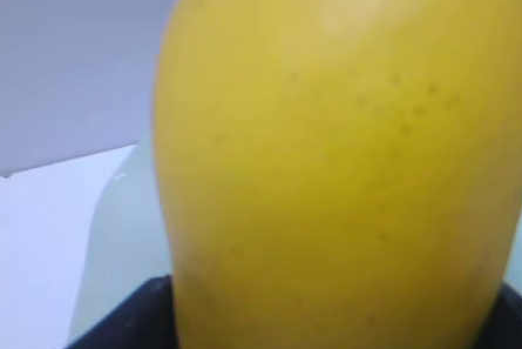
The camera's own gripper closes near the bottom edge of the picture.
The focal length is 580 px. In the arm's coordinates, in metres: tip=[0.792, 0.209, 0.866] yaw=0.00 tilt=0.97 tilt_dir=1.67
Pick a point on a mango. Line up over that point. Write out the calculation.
Mango: pixel (351, 174)
Where the gripper would land: (322, 335)
Error right in the picture: about 0.010 m
Error up in the picture: about 0.001 m
Picture right, in the arm's axes = (cos(yaw), sin(yaw)) = (cos(0.00), sin(0.00)) = (1.000, 0.000)
Picture up, in the arm's axes = (-sin(yaw), cos(yaw)) = (0.000, 1.000)
Move = error right * picture right + error up * picture up = 0.010 * (1.000, 0.000) + 0.001 * (0.000, 1.000) = (0.010, 0.001) m
New position = tip + move = (0.792, 0.209) + (0.010, 0.001) = (0.802, 0.210) m
Length of the move = sqrt(0.010^2 + 0.001^2) = 0.010 m
Already lined up (within 0.02 m)? 0.010 < 0.02, so yes
